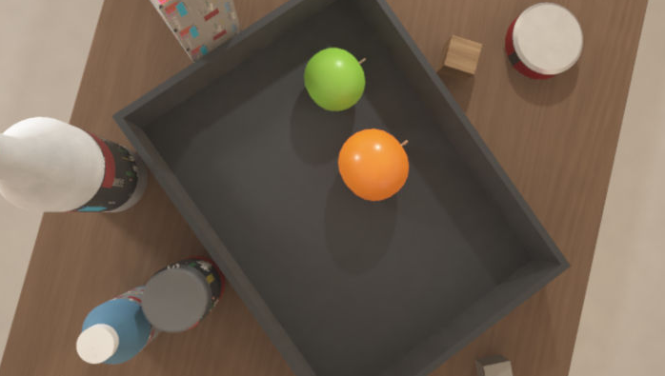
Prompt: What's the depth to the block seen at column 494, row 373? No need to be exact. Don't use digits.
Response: Six hundred forty-two millimetres

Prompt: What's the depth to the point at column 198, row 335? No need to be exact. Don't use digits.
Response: Six hundred fifty-three millimetres

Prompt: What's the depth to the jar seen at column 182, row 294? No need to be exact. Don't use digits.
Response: Five hundred twenty-two millimetres

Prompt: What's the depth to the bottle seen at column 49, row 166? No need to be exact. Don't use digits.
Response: Four hundred thirty-two millimetres

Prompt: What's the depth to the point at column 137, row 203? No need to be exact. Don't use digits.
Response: Six hundred fifty-four millimetres

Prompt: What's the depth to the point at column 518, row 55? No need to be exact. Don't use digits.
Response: Six hundred sixty millimetres

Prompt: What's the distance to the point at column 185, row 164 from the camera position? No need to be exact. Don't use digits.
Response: Six hundred fifty-seven millimetres

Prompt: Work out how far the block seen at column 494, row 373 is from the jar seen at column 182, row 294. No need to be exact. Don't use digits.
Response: Three hundred fifty-six millimetres

